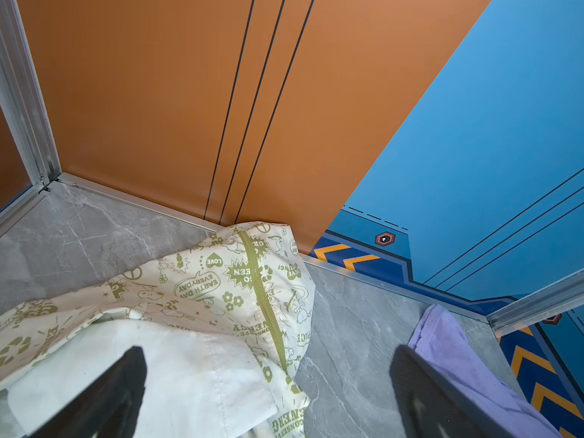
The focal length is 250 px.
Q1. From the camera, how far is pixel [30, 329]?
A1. 259 millimeters.

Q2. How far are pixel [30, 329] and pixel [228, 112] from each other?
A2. 377 millimeters.

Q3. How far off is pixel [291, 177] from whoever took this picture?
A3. 507 millimeters.

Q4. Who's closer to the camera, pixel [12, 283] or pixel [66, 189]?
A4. Pixel [12, 283].

